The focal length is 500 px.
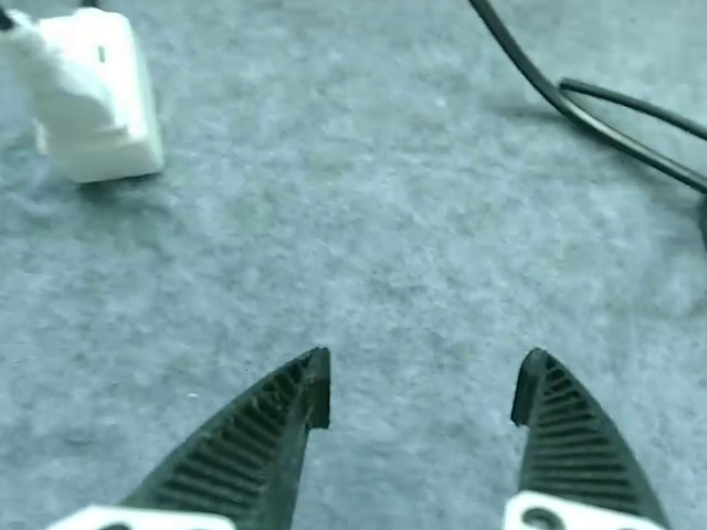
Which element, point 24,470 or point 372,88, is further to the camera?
point 372,88

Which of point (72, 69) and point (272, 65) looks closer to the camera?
point (72, 69)

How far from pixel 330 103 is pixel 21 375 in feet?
0.41

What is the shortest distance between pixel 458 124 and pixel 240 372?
0.10m

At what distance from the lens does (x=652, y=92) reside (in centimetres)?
17.0

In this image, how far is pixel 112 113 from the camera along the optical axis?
139 millimetres

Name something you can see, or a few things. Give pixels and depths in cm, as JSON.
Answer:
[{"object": "lone white block", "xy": [94, 93], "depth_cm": 13.2}]

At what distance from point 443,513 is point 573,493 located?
0.06 meters

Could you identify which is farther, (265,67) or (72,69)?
(265,67)

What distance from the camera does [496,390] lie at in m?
0.14

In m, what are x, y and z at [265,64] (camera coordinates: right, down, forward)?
(-0.034, -0.068, 0.170)

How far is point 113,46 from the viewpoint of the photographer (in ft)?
0.48

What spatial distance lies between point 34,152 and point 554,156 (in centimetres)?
16.8

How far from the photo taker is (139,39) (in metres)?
0.17

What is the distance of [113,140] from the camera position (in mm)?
145

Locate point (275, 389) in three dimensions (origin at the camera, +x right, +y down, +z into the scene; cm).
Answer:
(-1.9, 2.6, 10.4)

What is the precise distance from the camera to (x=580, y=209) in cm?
15.8

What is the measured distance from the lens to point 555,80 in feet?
0.56
